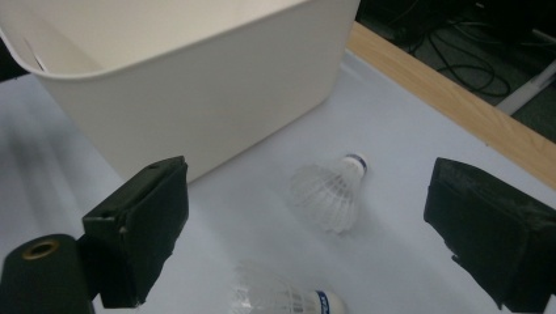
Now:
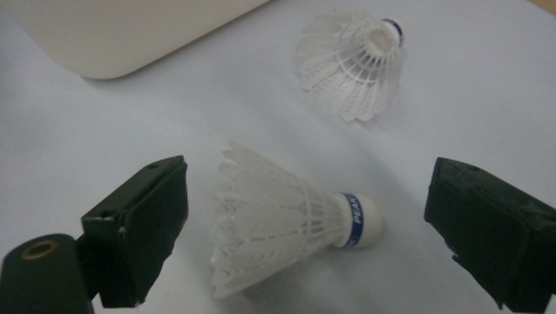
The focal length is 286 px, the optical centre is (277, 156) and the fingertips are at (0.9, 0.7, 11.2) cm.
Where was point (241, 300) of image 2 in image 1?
out of view
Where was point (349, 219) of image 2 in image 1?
[319, 312]
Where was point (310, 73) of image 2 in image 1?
[300, 192]
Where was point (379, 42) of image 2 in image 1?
[350, 170]
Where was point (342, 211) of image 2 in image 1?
[315, 306]
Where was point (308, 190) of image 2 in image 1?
[293, 293]
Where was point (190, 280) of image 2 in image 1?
out of view
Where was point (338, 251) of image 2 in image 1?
out of view
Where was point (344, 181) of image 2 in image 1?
[321, 277]
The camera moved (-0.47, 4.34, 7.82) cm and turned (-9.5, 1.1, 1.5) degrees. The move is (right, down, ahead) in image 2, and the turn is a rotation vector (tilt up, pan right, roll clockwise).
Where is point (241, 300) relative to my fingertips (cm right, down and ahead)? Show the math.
Match in image 1: out of view, so can't triangulate
Estimated depth: about 13.4 cm
Right of the camera = (x - centre x) * depth / focal length = (241 - 277) * 13.4 / 286 = -1.7 cm
Down from the camera = (y - centre y) * depth / focal length = (300 - 156) * 13.4 / 286 = 6.7 cm
Offset = (right, down, depth) - fingertips = (-1.7, 6.7, 13.4) - (0.9, 0.7, 11.2) = (-2.6, 6.0, 2.2) cm
Between the fingers? no
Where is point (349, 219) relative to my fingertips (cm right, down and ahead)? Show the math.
Match in image 1: (319, 312)
Lens distortion: small
Corrected for the turn = (319, 312) rotated by (9.5, -1.1, -1.5) degrees = (314, 254)
Shift in x = 314 - 349 = -35 px
Pixels from centre = 314 - 277 = 37 px
Depth = (focal length * move right - pixels from centre * move ahead) / shift = (286 * (-0.47) - 37 * 7.82) / (-35) = (-134.42 - 289.34) / (-35) = -423.76 / (-35) = 12.1 cm
Right of the camera = (x - centre x) * depth / focal length = (349 - 277) * 12.1 / 286 = 3.0 cm
Down from the camera = (y - centre y) * depth / focal length = (219 - 156) * 12.1 / 286 = 2.7 cm
Offset = (right, down, depth) - fingertips = (3.0, 2.7, 12.1) - (0.9, 0.7, 11.2) = (2.1, 2.0, 0.9) cm
Between the fingers? no
